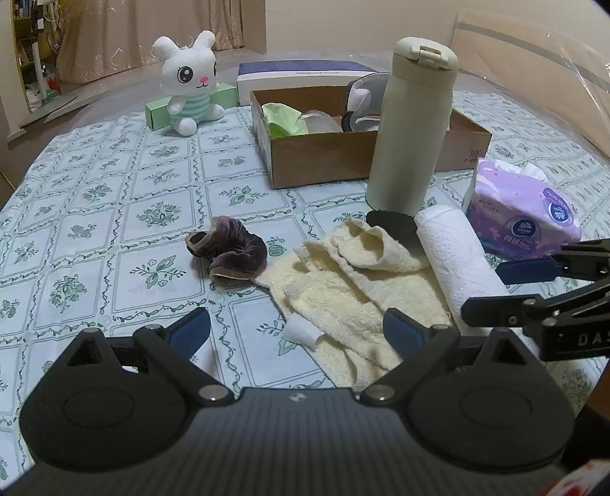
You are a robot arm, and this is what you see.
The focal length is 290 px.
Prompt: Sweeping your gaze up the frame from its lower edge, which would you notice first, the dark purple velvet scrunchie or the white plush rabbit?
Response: the dark purple velvet scrunchie

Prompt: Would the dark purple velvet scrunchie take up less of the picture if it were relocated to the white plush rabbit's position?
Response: yes

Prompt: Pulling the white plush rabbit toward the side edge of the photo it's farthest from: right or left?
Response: right

